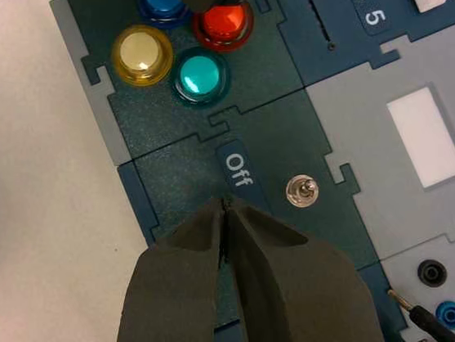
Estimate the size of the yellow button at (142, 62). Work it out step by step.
Actual size ≈ 3.2 cm
Edges: (142, 25), (142, 86)
Size in pixels = 86 - 25 = 61 px
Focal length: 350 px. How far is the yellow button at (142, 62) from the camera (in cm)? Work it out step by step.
Depth = focal length * actual size / size in pixels = 350 * 3.2 / 61 = 18.4 cm
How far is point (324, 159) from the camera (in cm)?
18.2
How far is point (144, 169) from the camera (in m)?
0.184
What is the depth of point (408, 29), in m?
0.183
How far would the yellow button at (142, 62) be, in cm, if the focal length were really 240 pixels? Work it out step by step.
Depth = focal length * actual size / size in pixels = 240 * 3.2 / 61 = 12.6 cm
